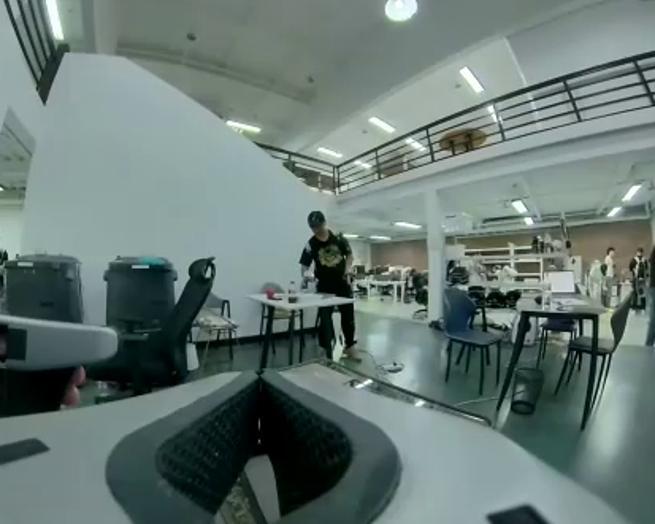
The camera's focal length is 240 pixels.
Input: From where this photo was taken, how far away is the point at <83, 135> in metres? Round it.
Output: 1.5 m
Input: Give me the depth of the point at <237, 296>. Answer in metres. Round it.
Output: 2.7 m
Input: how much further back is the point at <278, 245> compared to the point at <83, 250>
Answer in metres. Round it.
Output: 1.7 m
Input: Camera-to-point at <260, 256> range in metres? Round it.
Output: 3.0 m
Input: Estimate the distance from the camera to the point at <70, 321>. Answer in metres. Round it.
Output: 1.1 m
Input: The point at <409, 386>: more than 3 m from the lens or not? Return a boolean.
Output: false
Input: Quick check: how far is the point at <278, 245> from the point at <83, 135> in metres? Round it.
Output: 2.7 m
